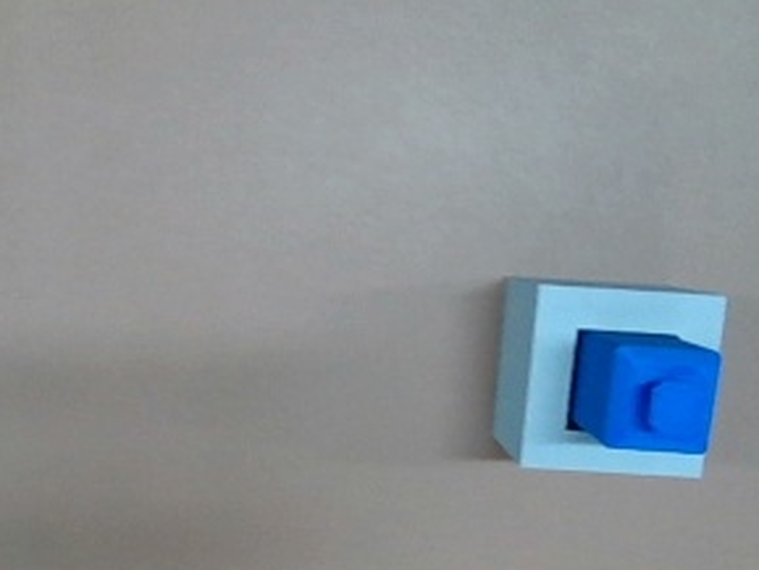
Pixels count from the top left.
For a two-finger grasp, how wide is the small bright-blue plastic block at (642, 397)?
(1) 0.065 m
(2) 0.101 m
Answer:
(1) 0.065 m
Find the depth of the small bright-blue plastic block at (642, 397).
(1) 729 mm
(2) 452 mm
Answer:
(2) 452 mm
